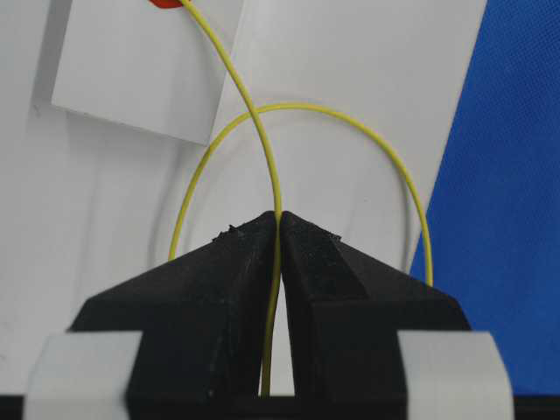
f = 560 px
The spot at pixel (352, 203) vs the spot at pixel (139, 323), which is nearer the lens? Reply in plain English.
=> That would be the spot at pixel (139, 323).
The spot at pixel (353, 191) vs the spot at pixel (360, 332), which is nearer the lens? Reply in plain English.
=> That would be the spot at pixel (360, 332).
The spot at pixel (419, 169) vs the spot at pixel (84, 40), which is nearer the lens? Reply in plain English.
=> That would be the spot at pixel (84, 40).
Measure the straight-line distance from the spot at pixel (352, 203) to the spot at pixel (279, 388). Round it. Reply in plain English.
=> Looks like 0.08m.
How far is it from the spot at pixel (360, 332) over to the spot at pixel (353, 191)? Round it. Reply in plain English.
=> Straight line: 0.15m.
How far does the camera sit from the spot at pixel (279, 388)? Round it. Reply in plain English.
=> I'd estimate 0.23m.
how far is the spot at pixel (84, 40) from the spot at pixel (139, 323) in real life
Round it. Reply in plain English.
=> They're about 0.14m apart.
